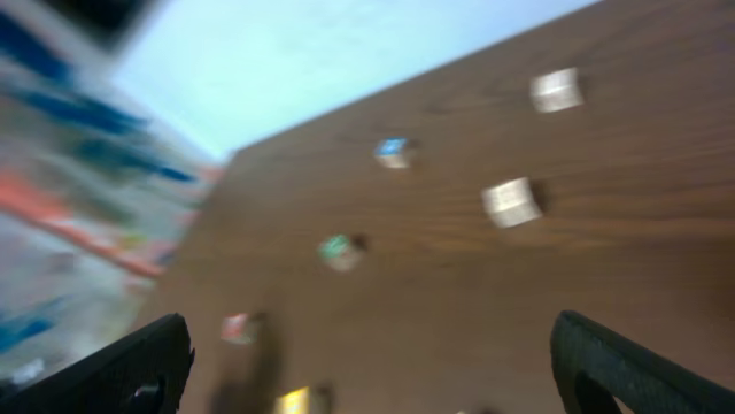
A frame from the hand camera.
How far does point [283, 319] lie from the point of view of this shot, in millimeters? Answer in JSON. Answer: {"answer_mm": 478}
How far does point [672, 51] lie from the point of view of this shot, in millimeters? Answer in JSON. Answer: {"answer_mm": 343}
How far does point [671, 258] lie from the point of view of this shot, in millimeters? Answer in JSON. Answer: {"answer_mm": 258}
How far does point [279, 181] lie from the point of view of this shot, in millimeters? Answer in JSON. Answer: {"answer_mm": 702}
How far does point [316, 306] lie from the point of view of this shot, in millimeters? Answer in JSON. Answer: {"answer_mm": 454}
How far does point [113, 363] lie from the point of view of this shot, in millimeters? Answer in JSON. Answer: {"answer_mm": 72}
